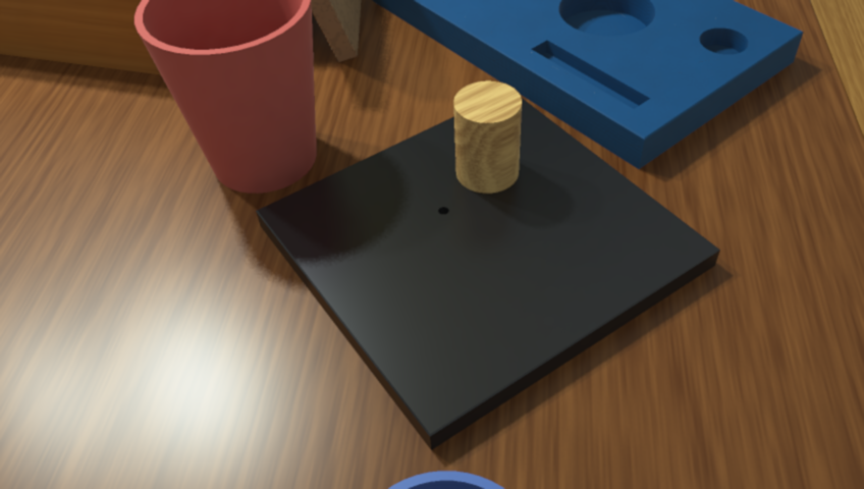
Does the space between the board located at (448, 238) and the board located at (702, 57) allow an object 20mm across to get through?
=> No
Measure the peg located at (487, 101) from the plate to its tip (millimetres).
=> 37
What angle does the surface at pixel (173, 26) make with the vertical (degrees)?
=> 8
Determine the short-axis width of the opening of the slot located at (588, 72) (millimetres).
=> 11
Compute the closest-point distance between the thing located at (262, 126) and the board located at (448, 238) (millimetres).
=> 14
